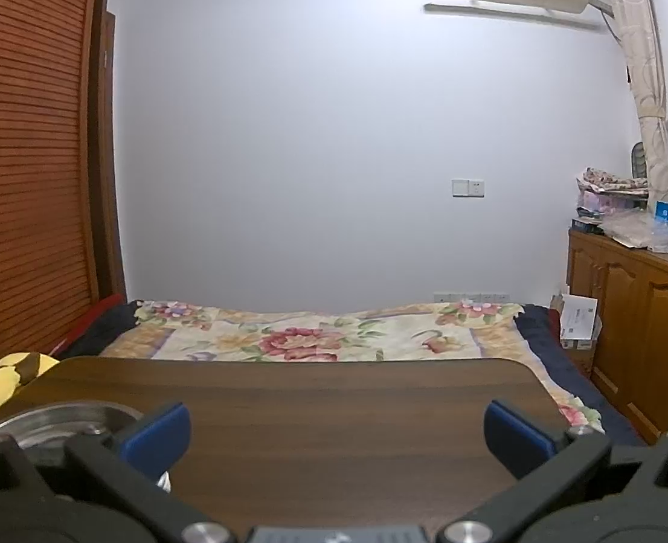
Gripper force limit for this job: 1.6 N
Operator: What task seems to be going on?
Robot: The gripper seems to be getting ready to handle the round metal dish at the left of the wooden table.
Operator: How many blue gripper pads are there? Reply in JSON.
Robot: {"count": 2}
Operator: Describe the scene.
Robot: A gripper with blue pads is held over a dark brown wooden tabletop, with a round metal dish at the left. Behind the table is a bed with a floral cover against a plain pale wall. A wooden cabinet with things piled on top stands on the right, beside a light curtain.
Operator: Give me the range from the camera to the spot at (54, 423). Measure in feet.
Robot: roughly 1.0 feet
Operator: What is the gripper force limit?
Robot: 1.6 N
